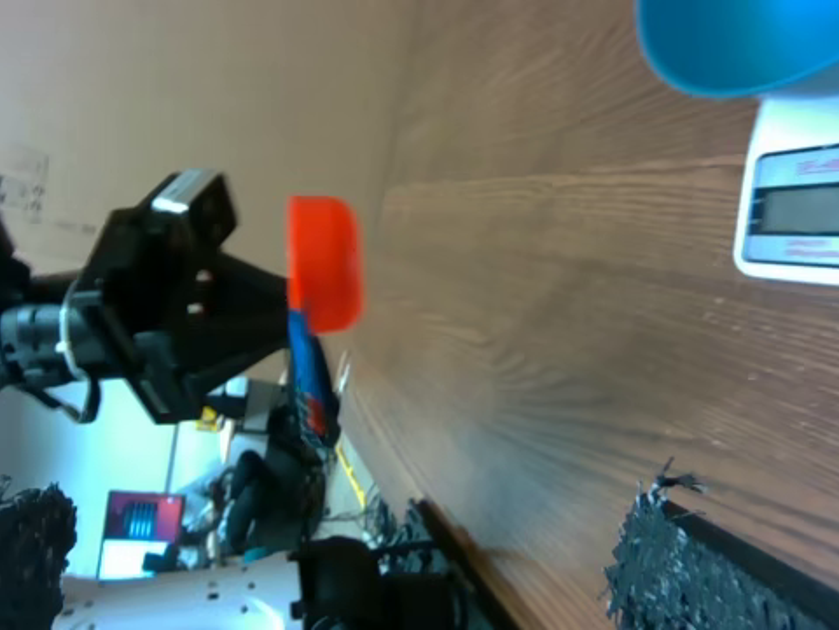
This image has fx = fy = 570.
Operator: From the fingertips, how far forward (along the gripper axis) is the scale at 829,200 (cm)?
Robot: Around 18.5 centimeters.
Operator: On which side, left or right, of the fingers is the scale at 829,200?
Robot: Right.
